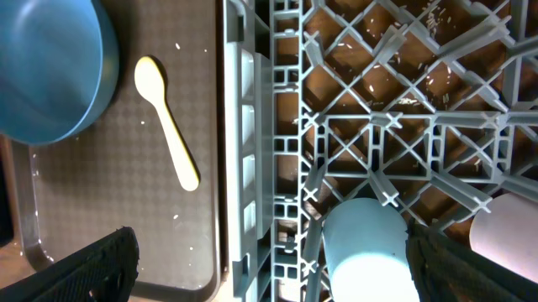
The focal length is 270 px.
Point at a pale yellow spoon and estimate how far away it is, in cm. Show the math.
Pixel: (148, 76)
Edge pixels: (140, 58), (188, 190)
Apparent size = √((188 − 140)² + (190 − 58)²) = 140 px
True size ≈ 15.9 cm
Depth = focal length × true size / apparent size = 270 × 15.9 / 140 = 30.7 cm
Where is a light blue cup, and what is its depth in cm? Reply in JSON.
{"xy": [365, 235], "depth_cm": 19.2}
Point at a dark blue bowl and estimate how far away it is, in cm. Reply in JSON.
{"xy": [59, 43], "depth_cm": 33.3}
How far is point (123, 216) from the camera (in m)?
0.344
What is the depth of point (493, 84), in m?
0.225
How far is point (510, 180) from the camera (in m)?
0.219
